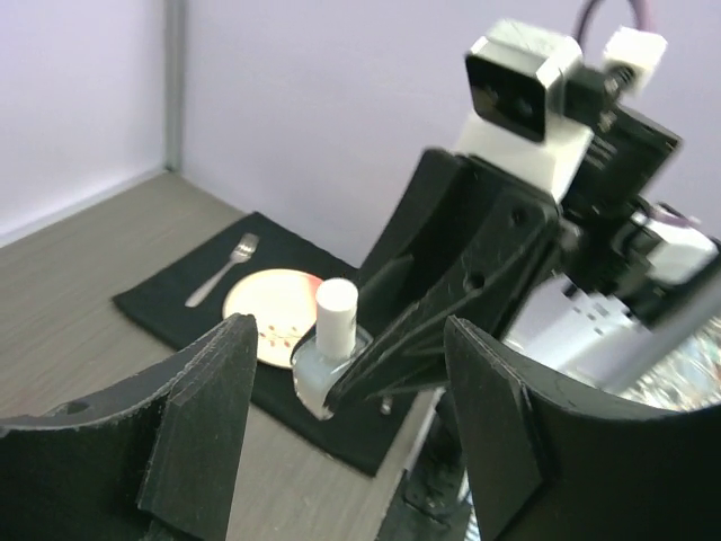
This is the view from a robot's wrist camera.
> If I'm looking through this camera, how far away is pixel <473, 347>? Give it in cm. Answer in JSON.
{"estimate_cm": 11.3}
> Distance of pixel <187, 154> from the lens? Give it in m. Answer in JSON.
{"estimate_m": 0.963}
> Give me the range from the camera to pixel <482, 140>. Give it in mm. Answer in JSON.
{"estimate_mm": 214}
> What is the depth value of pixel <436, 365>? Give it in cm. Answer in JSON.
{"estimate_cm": 21.1}
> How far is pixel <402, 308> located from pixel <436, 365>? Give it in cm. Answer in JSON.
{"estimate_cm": 3.5}
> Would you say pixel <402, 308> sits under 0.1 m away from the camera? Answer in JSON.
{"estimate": false}
